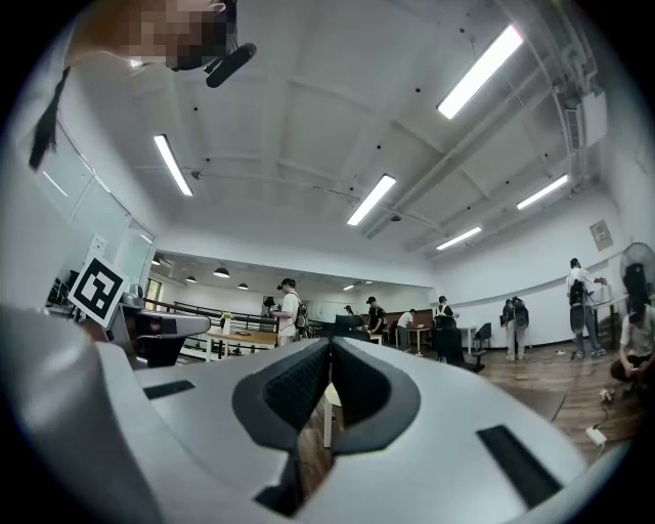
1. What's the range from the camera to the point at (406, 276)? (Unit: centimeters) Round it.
436cm.
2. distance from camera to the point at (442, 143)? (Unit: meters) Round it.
1.79m, roughly.
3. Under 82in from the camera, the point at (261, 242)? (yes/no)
No.
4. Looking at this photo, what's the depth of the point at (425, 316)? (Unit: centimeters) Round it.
Maybe 484cm.
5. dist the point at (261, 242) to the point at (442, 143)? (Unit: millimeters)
~4017mm
